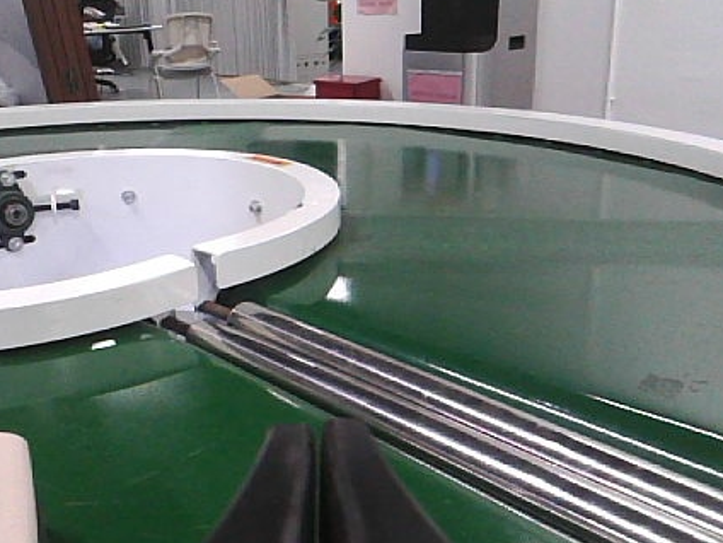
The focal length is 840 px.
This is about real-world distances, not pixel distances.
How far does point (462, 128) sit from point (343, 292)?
0.83m

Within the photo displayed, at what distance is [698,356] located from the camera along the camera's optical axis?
59.4cm

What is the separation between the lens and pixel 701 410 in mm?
522

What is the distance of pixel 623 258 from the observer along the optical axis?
31.53 inches

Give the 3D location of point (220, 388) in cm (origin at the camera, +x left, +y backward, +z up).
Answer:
(9.2, -55.0, -7.7)

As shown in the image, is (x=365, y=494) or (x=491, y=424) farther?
(x=491, y=424)

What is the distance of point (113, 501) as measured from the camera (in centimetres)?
43.0

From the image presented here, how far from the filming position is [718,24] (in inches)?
128.29

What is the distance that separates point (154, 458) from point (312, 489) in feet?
1.28

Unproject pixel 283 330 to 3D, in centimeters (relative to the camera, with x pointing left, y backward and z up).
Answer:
(5.9, -64.1, -4.5)

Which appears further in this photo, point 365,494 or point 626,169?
point 626,169

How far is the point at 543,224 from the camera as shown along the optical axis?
91.2 centimetres

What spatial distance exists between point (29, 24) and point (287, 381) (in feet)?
5.60

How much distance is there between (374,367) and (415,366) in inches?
1.15

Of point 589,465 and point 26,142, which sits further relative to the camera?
point 26,142

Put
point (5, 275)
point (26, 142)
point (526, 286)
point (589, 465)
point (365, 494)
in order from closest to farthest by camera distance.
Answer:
point (365, 494), point (589, 465), point (526, 286), point (5, 275), point (26, 142)

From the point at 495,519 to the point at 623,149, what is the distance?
932mm

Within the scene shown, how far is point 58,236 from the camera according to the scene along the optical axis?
112.0 cm

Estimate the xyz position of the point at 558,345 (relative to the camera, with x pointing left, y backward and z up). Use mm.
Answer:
(-141, -613, -53)

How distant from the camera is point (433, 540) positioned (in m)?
0.09

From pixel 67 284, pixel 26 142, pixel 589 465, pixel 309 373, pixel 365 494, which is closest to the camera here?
pixel 365 494

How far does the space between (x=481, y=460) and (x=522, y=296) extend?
265mm

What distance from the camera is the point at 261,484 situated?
102 millimetres
